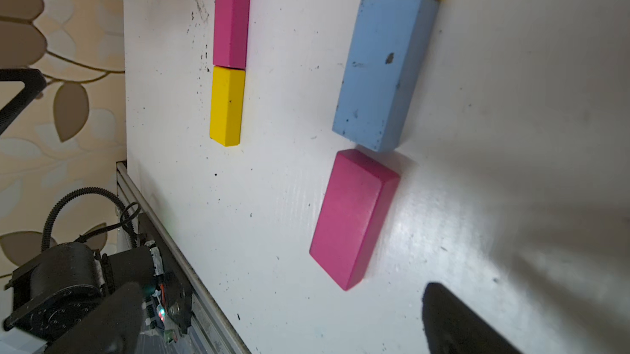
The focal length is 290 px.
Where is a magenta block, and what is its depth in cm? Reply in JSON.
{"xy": [351, 217], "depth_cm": 13.6}
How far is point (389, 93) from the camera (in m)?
0.117
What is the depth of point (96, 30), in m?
0.565
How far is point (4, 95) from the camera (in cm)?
50.6
